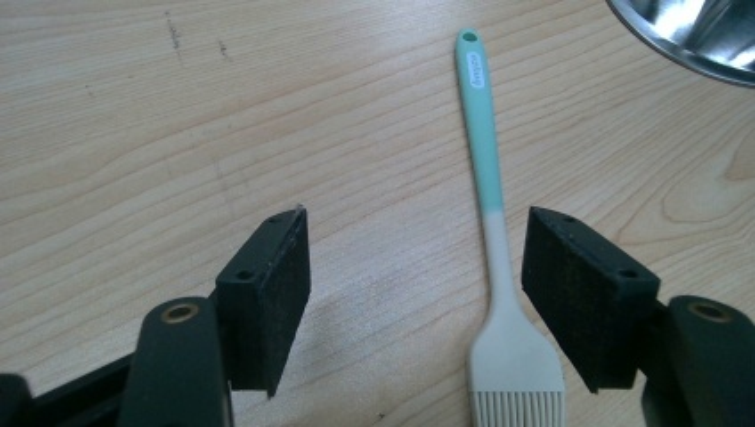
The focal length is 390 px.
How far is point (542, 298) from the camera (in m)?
0.094
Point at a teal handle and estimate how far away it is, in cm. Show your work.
Position in the image: (470, 48)
Opposite edges: (464, 122), (494, 117)
Apparent span = sqrt((494 - 464)^2 + (122 - 117)^2) = 30 px
True span ≈ 1.4 cm
Depth = focal length * true span / apparent span = 390 * 1.4 / 30 = 18.2 cm
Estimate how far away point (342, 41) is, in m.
0.198
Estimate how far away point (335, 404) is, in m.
0.126
